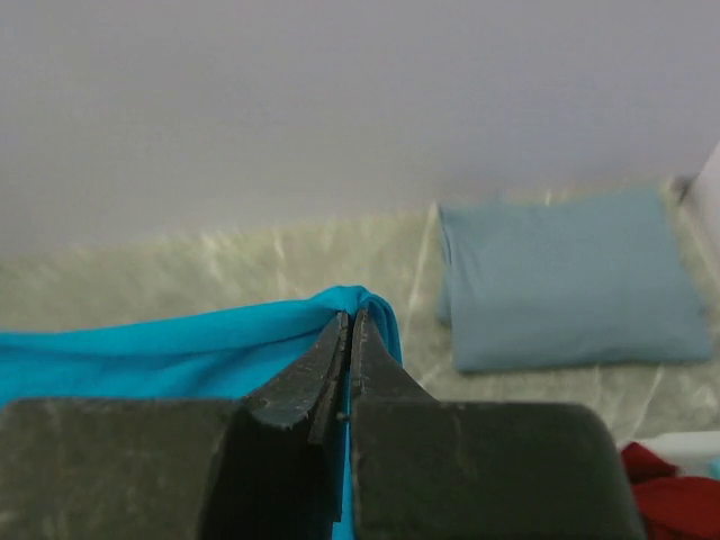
Q1. If the teal fabric at (581, 281) were nudged away from the picture's centre line, which way would it travel, left or right?
A1. right

Q2. If the robot shifts sideways to the camera's right, does it go toward or away from the teal fabric at (581, 281)?
A2. toward

